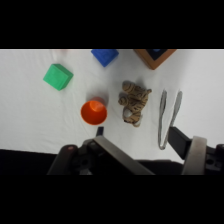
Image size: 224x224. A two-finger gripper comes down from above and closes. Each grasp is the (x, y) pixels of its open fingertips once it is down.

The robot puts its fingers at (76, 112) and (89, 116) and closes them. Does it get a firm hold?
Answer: No

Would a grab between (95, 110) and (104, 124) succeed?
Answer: Yes

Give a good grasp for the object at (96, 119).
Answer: [[81, 102], [109, 106]]

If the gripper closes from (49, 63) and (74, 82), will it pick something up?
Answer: Yes

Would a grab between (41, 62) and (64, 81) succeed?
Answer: No

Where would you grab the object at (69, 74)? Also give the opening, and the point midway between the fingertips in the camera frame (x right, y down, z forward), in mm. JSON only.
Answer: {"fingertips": [[47, 68], [71, 85]], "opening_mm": 87, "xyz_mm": [-168, -117, 388]}

